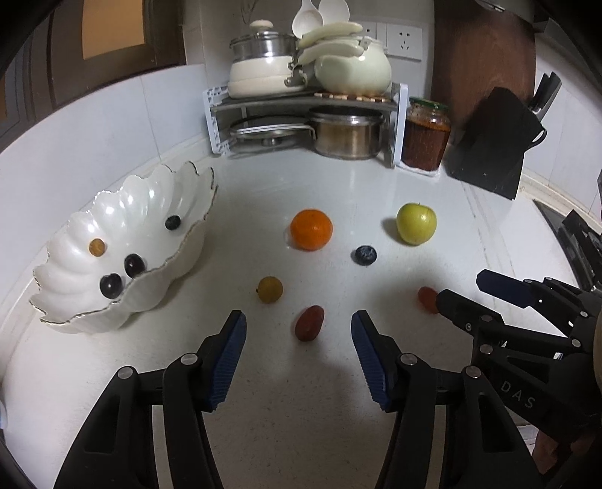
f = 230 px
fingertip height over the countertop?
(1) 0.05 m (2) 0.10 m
(1)
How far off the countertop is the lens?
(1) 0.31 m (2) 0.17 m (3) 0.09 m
(2)
